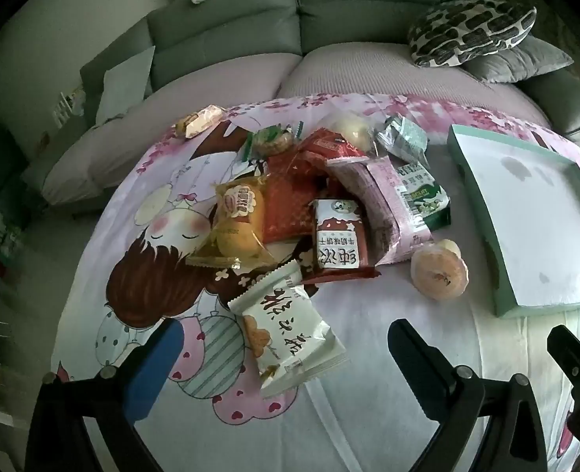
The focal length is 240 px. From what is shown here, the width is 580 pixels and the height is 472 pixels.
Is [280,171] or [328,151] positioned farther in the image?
[280,171]

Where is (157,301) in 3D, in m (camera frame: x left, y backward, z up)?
(0.129, -0.205, -0.062)

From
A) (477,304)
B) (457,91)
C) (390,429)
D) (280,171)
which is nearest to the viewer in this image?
(390,429)

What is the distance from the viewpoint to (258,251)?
0.643 ft

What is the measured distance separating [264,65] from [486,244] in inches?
31.07

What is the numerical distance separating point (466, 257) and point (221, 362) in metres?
0.23

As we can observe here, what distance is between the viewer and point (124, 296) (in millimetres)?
212

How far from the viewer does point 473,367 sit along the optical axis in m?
0.12

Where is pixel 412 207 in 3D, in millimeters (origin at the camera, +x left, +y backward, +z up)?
(-98, -175, 24)

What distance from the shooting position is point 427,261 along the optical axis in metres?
0.16

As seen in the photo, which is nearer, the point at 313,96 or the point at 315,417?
the point at 315,417

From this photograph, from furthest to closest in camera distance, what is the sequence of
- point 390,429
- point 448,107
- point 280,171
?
point 448,107 → point 280,171 → point 390,429

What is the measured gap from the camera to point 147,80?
86.3 cm

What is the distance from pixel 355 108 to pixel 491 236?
27.8cm

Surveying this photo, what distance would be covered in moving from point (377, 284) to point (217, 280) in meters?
0.14

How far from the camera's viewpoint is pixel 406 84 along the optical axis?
382mm

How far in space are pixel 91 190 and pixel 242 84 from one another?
2.554ft

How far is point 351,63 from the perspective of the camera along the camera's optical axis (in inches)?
18.85

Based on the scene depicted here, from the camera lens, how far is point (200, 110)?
361 mm

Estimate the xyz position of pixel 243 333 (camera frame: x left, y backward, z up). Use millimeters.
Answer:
(37, -178, -77)

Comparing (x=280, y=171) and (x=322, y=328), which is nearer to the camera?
(x=322, y=328)

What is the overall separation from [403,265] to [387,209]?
0.165ft

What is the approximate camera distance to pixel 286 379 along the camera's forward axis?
0.14 metres
